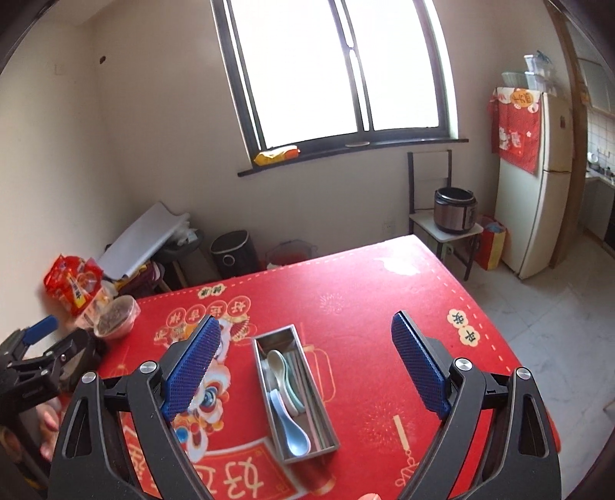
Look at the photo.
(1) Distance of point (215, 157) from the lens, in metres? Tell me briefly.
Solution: The camera sees point (215, 157) at a depth of 1.195 m.
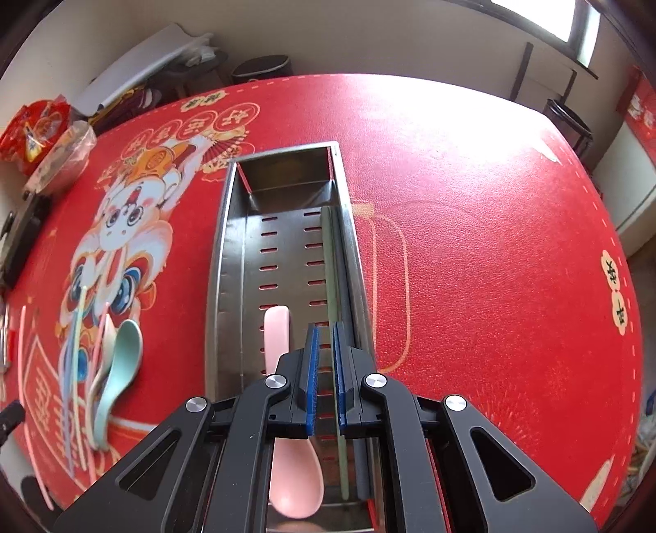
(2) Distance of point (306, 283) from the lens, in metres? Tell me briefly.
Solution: The camera sees point (306, 283) at a depth of 0.187 m.
